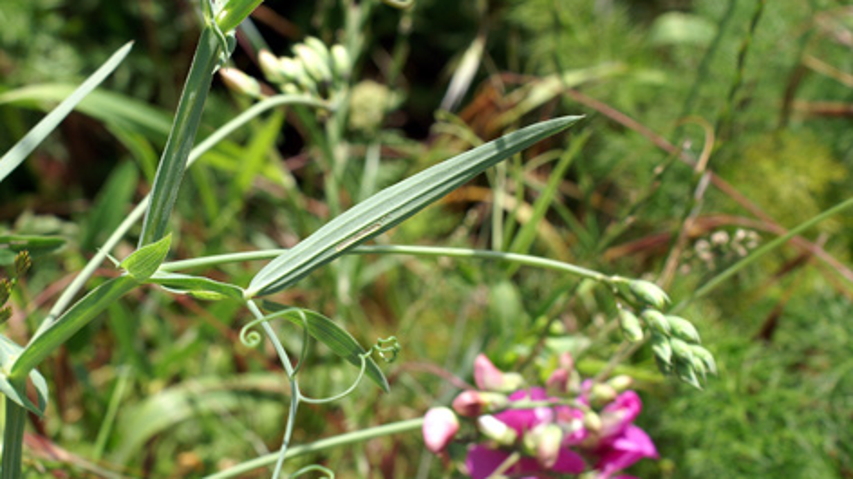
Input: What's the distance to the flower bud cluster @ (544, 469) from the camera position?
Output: 29.9 centimetres
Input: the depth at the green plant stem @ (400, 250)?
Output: 25.6 centimetres
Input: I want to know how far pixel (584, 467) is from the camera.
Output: 30.9 centimetres
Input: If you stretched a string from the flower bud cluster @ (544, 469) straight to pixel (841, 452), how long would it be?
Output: 13.3 centimetres
